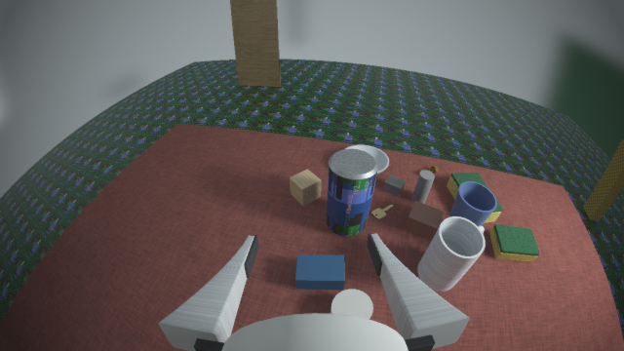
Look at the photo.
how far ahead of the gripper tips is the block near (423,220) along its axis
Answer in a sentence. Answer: Along the tool axis, the block near (423,220) sits beyond the tool tip by 0.160 meters.
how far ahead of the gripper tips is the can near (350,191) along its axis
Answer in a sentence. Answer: Along the tool axis, the can near (350,191) sits beyond the tool tip by 0.135 meters.
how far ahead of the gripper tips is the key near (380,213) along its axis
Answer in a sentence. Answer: Along the tool axis, the key near (380,213) sits beyond the tool tip by 0.213 meters.
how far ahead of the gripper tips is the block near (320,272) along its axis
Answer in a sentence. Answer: Along the tool axis, the block near (320,272) sits beyond the tool tip by 0.091 meters.
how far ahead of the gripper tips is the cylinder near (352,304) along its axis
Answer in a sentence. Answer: Along the tool axis, the cylinder near (352,304) sits beyond the tool tip by 0.049 meters.
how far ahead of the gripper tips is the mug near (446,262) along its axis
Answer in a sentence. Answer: Along the tool axis, the mug near (446,262) sits beyond the tool tip by 0.056 meters.
